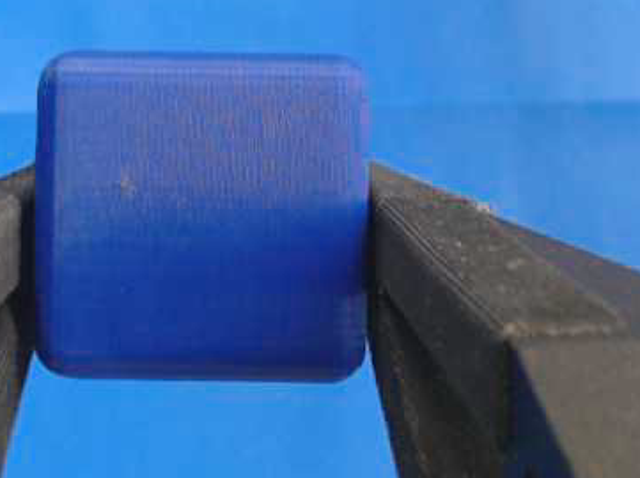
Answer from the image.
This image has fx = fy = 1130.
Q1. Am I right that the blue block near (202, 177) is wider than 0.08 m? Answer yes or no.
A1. No.

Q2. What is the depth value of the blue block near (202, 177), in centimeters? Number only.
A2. 14.4

